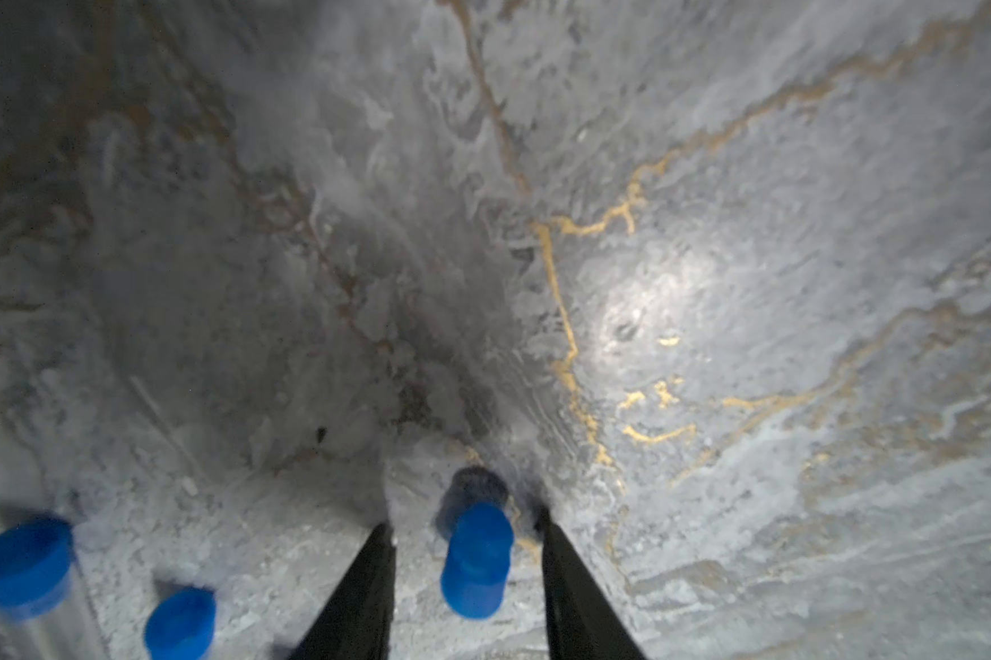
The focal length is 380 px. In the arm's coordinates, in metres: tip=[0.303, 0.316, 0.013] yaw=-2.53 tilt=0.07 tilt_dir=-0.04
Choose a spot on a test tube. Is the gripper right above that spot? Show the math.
Test tube: pixel (22, 568)
Going straight down, the gripper lands at: (477, 549)
Offset right in the image ≈ -0.116 m
Offset up in the image ≈ -0.008 m
Image right, in the arm's axes = (cos(yaw), sin(yaw)) = (cos(-2.53), sin(-2.53)) = (-0.819, -0.574)
Image up, in the arm's axes = (-sin(yaw), cos(yaw)) = (0.574, -0.819)
Move = offset right * image right + offset up * image up = -0.116 * (-0.819, -0.574) + (-0.008) * (0.574, -0.819) = (0.090, 0.073) m
New position = tip + move = (0.303, 0.316) + (0.090, 0.073) = (0.393, 0.389) m
Length of the move = sqrt(0.090^2 + 0.073^2) = 0.116 m
Lined up (within 0.02 m)? 0.116 >= 0.02, so no
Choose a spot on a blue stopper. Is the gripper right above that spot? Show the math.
Blue stopper: pixel (477, 559)
Going straight down, the gripper lands at: (477, 549)
Offset right in the image ≈ 0.001 m
Offset up in the image ≈ 0.007 m (measured parallel to the ground, though from here the point appears below the landing spot)
Image right, in the arm's axes = (cos(yaw), sin(yaw)) = (cos(-2.53), sin(-2.53)) = (-0.819, -0.574)
Image up, in the arm's axes = (-sin(yaw), cos(yaw)) = (0.574, -0.819)
Move = offset right * image right + offset up * image up = 0.001 * (-0.819, -0.574) + 0.007 * (0.574, -0.819) = (0.003, -0.006) m
New position = tip + move = (0.303, 0.316) + (0.003, -0.006) = (0.306, 0.310) m
Length of the move = sqrt(0.003^2 + (-0.006)^2) = 0.007 m
Lined up (within 0.02 m)? 0.007 < 0.02, so yes
